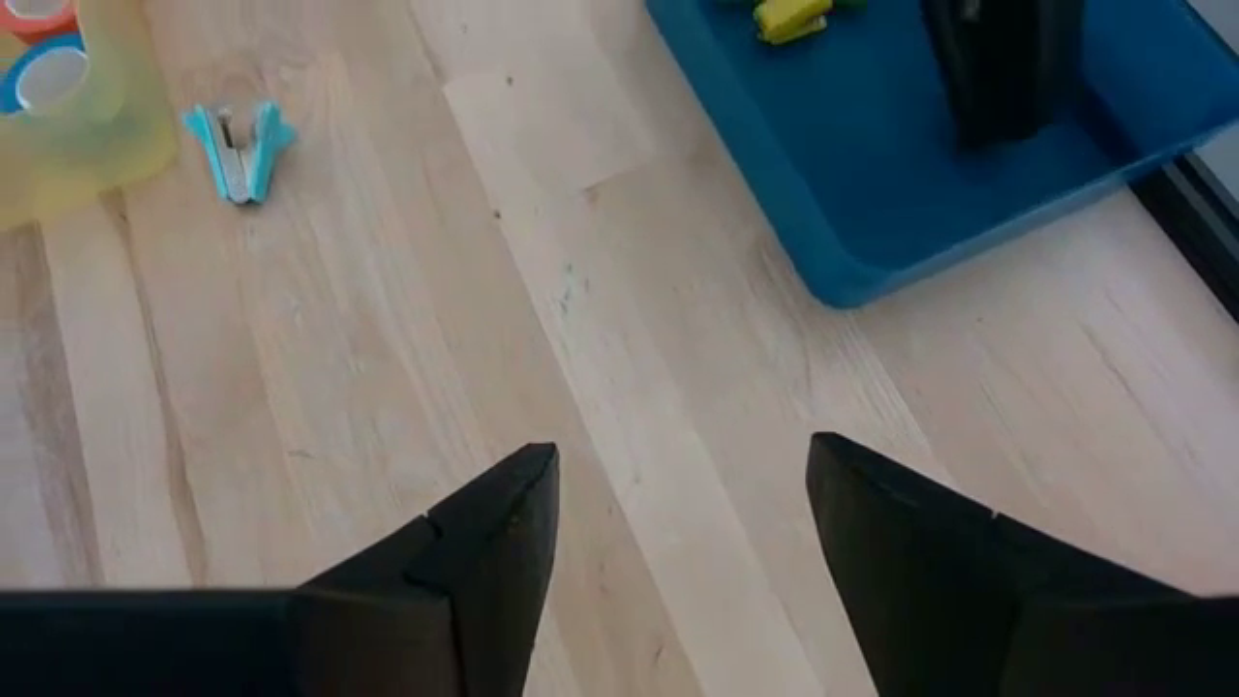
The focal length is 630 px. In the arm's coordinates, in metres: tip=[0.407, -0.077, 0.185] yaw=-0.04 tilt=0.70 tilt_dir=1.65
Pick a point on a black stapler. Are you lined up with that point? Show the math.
Black stapler: pixel (1003, 41)
Spot straight below the gripper: (683, 527)
Offset right in the picture ≈ 0.153 m
Offset up in the picture ≈ 0.212 m
Picture right, in the arm's axes = (cos(yaw), sin(yaw)) = (cos(-0.04), sin(-0.04)) = (0.999, -0.040)
Picture up, in the arm's axes = (-sin(yaw), cos(yaw)) = (0.040, 0.999)
Move = offset right × picture right + offset up × picture up = 0.153 × (0.999, -0.040) + 0.212 × (0.040, 0.999) = (0.161, 0.206) m
New position = tip + move = (0.407, -0.077) + (0.161, 0.206) = (0.568, 0.129) m
Length of the move = √(0.161² + 0.206²) = 0.261 m
Lined up (within 0.02 m)? 0.261 ≥ 0.02, so no
